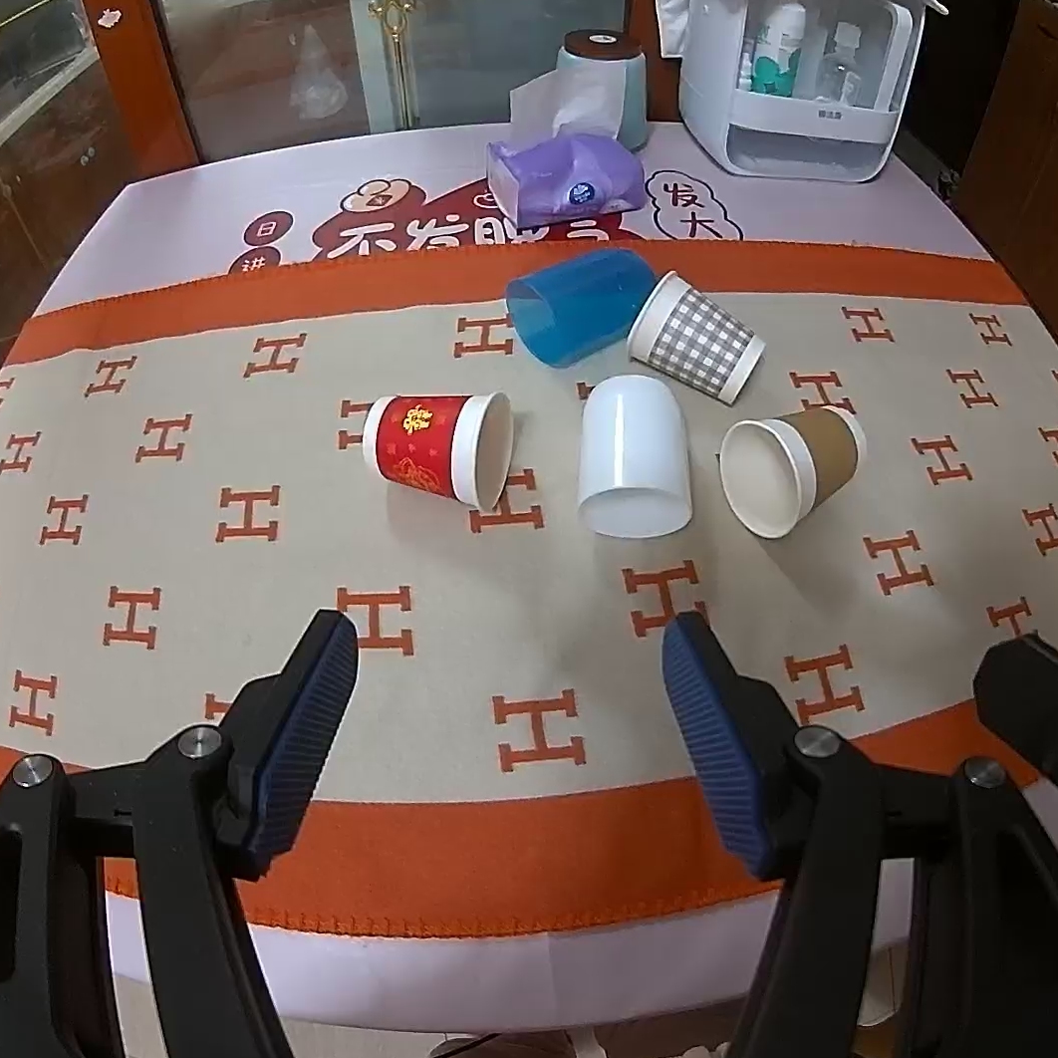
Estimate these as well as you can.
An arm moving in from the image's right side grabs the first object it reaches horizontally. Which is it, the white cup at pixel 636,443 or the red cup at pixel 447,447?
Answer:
the white cup
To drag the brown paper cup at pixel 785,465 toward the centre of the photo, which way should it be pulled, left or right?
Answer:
left
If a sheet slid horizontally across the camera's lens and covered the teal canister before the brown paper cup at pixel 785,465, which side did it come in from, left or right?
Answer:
left
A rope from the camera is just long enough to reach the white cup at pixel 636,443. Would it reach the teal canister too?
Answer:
no
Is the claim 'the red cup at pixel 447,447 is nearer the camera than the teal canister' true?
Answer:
yes
